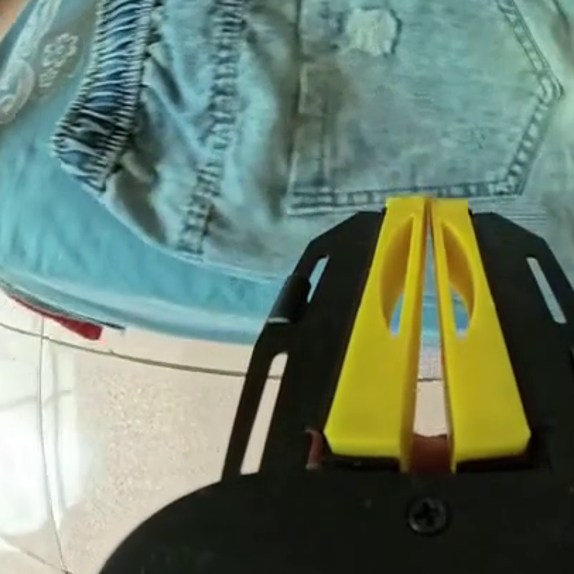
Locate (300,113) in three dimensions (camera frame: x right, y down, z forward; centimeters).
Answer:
(0.4, -11.0, 24.5)

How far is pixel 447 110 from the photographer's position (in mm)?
245

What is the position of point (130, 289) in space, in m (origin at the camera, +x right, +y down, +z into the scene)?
(-0.123, 0.005, 0.313)

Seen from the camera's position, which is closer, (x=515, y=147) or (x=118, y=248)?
(x=515, y=147)

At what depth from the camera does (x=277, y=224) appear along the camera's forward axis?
25.4 centimetres

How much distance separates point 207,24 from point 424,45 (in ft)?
0.52

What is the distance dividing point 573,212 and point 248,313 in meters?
0.25

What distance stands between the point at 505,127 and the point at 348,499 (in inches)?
10.90

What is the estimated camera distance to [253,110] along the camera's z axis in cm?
24.3

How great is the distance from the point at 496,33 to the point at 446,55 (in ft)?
0.16

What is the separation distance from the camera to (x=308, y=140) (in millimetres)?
247

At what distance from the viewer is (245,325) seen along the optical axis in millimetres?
313

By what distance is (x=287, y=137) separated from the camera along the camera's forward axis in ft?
0.81

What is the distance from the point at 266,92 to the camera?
0.24 meters

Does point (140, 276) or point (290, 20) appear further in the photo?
point (140, 276)

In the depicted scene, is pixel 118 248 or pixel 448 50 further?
pixel 118 248

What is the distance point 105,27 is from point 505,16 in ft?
1.02

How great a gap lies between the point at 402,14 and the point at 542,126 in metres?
0.14

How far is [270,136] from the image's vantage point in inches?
9.66

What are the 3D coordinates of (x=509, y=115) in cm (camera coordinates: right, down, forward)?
(15.7, -12.5, 23.8)

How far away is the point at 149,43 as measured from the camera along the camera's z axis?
24.9 cm
